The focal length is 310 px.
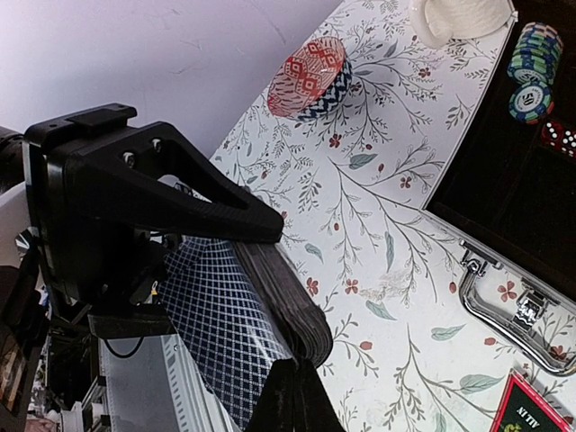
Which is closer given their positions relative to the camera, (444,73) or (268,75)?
(444,73)

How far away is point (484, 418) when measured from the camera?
146 mm

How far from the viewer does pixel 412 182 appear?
253 millimetres

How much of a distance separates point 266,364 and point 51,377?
3655 millimetres

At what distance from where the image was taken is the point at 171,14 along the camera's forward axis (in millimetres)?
416

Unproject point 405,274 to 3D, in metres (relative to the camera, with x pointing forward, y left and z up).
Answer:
(0.230, -0.092, -0.048)

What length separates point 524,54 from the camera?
0.529ft

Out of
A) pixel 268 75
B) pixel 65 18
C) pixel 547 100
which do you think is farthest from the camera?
pixel 268 75

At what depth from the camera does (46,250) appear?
0.102 metres

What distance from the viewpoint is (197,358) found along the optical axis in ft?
0.351

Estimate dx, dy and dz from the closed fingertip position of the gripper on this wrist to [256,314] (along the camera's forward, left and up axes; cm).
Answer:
(0.6, 1.3, 1.8)

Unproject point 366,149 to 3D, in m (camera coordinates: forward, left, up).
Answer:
(0.301, -0.078, 0.065)

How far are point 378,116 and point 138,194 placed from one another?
27.4 centimetres

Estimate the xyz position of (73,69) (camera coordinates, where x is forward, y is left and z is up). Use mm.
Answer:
(404, 378, 253)

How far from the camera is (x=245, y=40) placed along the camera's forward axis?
494mm

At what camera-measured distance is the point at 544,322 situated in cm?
14.3

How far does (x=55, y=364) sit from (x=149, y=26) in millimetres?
3682

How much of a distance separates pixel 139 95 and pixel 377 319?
1.720ft

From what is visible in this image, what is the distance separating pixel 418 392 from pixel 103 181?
0.232 meters

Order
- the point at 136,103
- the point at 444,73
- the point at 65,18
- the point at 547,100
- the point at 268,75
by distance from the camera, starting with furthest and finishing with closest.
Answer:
1. the point at 268,75
2. the point at 136,103
3. the point at 65,18
4. the point at 444,73
5. the point at 547,100

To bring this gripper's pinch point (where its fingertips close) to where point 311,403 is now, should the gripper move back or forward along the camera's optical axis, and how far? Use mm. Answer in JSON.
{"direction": "back", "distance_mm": 27}

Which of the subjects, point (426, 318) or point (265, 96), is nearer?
point (426, 318)

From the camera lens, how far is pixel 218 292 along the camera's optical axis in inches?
4.45

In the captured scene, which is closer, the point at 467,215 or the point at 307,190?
the point at 467,215

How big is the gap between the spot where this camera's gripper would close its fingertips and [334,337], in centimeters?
17.5

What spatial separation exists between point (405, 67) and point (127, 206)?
12.53 inches

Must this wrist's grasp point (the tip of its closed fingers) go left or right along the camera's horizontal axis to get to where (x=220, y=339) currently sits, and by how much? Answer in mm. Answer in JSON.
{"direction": "left", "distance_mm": 27}
